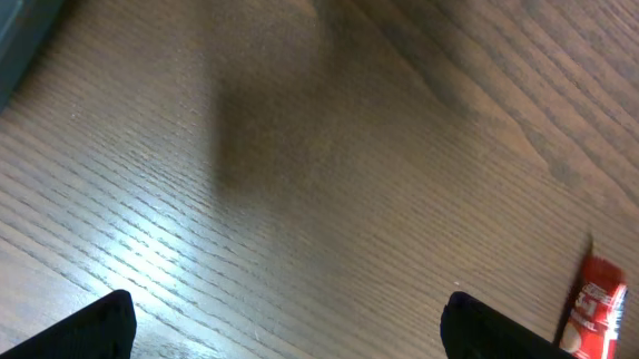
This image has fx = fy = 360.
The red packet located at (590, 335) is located 9.1 inches from the end effector's fingertips.
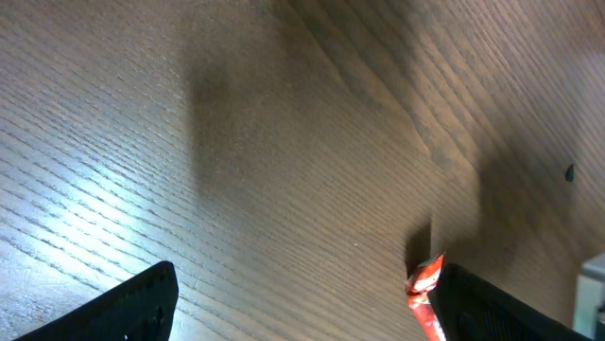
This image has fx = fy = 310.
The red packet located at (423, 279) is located 6.7 inches from the end effector's fingertips.
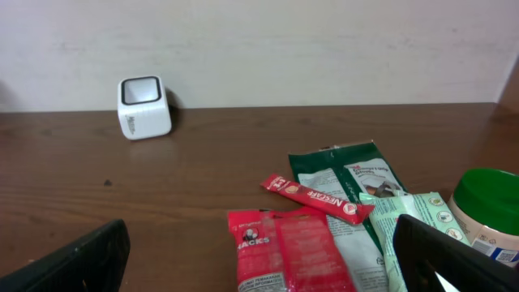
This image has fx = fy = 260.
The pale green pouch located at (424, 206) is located 9.7 inches from the end effector's fingertips.
